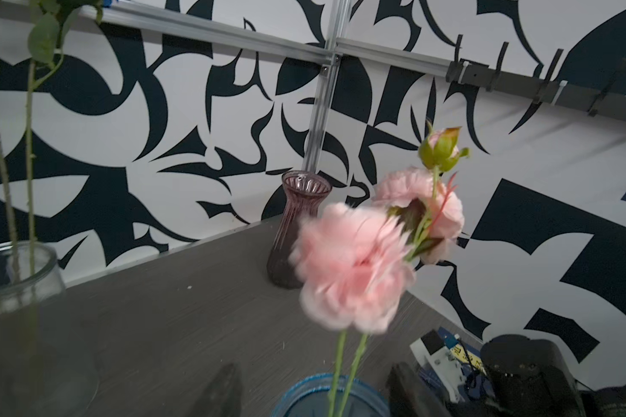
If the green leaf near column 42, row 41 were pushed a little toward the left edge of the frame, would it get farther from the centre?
yes
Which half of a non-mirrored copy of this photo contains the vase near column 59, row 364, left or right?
left
